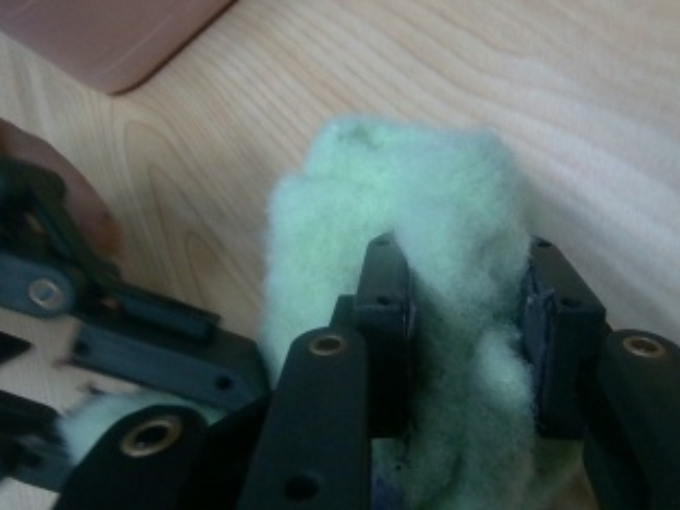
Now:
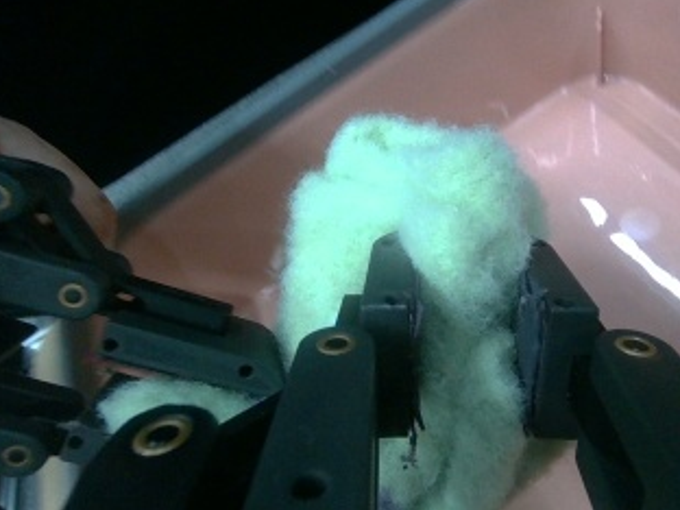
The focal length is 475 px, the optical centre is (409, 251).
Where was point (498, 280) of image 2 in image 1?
moved
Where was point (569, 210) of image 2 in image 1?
out of view
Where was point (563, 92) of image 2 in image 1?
out of view
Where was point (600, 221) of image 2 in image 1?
out of view
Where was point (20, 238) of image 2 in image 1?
on the gripper
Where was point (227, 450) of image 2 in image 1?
on the gripper
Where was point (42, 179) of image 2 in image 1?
on the gripper
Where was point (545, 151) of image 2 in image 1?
out of view
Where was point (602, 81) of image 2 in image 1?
out of view
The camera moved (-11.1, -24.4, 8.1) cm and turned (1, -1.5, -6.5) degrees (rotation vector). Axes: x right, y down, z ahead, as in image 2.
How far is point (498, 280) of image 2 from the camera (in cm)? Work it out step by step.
Same point in image 1: it moved, so can't triangulate
Estimated depth: about 9.1 cm
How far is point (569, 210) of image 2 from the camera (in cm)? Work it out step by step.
Same point in image 1: out of view, so can't triangulate
Estimated depth: about 21.3 cm
